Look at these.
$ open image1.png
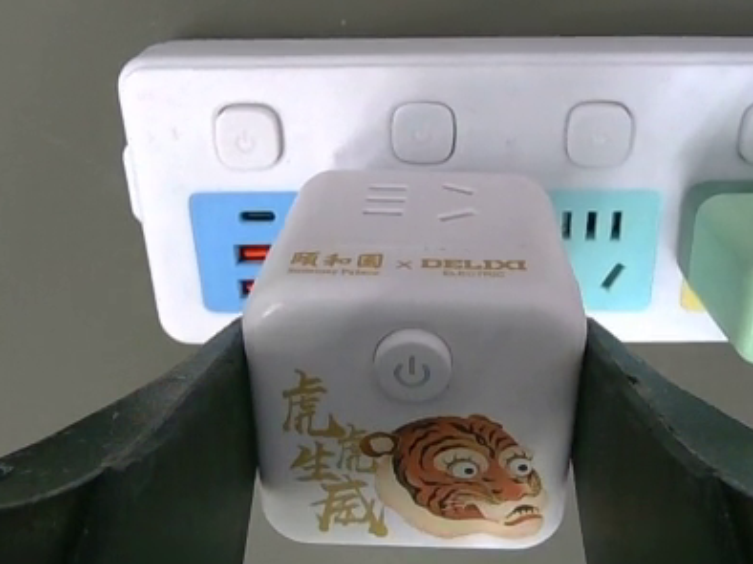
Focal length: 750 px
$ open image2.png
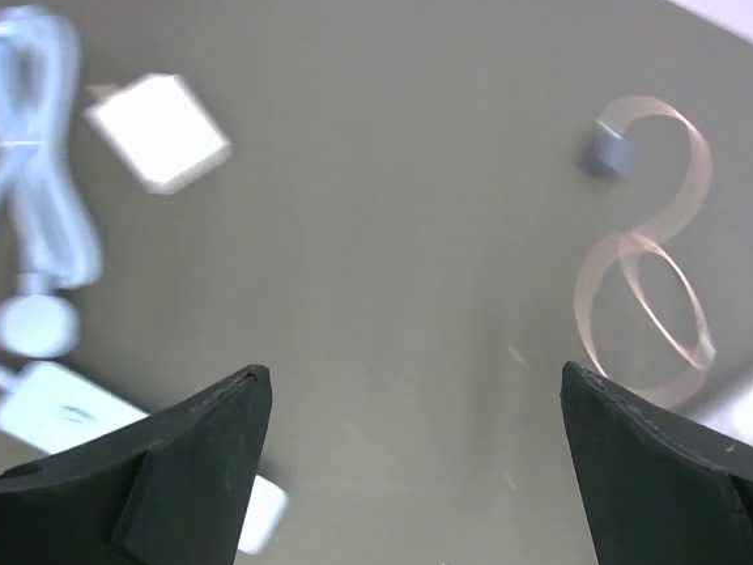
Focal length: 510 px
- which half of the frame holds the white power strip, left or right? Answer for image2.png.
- left
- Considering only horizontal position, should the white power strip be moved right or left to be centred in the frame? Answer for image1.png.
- left
